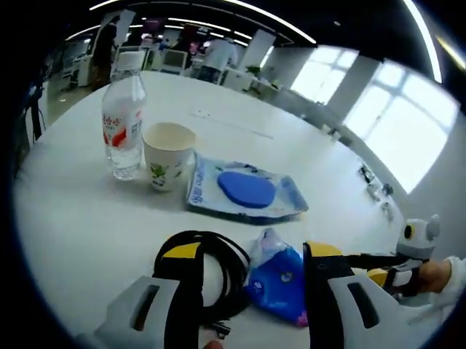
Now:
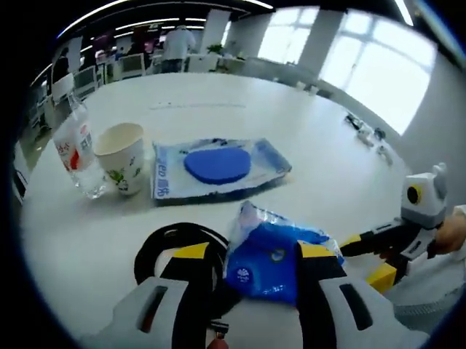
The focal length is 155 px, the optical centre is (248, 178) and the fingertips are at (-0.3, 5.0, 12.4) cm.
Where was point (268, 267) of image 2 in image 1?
[277, 285]
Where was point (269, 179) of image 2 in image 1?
[287, 214]
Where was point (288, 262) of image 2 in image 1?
[294, 284]
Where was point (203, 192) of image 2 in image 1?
[232, 210]
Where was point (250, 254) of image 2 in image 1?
[265, 272]
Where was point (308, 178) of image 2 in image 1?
[319, 220]
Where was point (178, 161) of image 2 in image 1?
[214, 175]
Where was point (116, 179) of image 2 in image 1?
[156, 173]
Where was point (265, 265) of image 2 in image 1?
[275, 283]
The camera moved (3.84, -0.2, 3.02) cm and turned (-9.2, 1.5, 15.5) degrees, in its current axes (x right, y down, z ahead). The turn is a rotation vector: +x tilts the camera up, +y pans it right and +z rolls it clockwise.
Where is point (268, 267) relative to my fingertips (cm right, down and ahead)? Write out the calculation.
Same point in image 1: (277, 285)
Lens distortion: too large to triangulate
Depth ≈ 13.2 cm
Right of the camera ≈ 2.0 cm
Down from the camera ≈ 8.7 cm
From the fingertips = (right, down, depth) − fingertips = (2.0, 8.7, 13.2) − (-0.3, 5.0, 12.4) = (2.3, 3.7, 0.8) cm
Would the fingertips close on that exact spot? no
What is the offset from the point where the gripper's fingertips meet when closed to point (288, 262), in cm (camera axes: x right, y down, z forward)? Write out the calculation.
Same point in image 1: (294, 284)
Lens distortion: too large to triangulate
Depth ≈ 13.8 cm
Right of the camera ≈ 4.1 cm
Down from the camera ≈ 8.6 cm
From the fingertips = (right, down, depth) − fingertips = (4.1, 8.6, 13.8) − (-0.3, 5.0, 12.4) = (4.4, 3.6, 1.4) cm
Would the fingertips close on that exact spot? no
